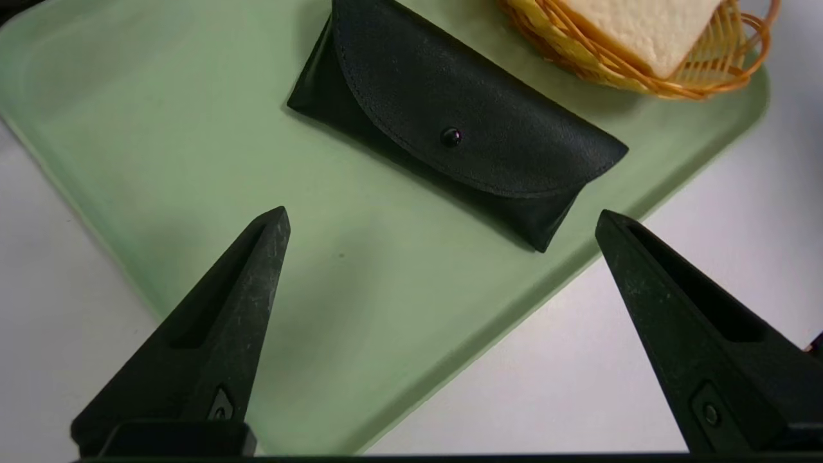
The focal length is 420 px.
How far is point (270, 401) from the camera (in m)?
0.21
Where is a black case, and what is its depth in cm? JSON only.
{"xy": [398, 85], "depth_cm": 20.1}
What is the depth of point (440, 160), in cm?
20.8
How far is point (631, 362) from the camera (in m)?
0.25
